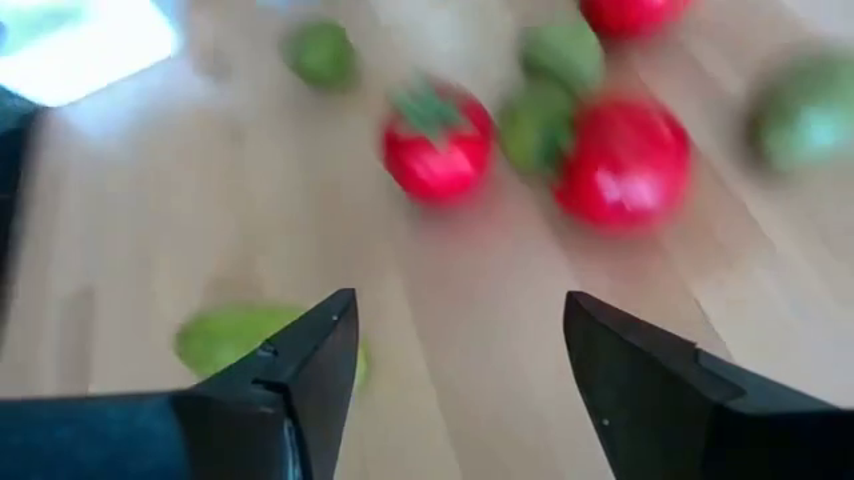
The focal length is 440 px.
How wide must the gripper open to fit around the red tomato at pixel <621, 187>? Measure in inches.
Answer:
Somewhere near 2.1in.
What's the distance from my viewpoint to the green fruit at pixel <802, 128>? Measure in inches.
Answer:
8.1in or so.
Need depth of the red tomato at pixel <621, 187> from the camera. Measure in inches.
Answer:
7.8in, roughly.
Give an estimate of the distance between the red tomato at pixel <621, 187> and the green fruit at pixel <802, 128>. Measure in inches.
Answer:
approx 3.7in
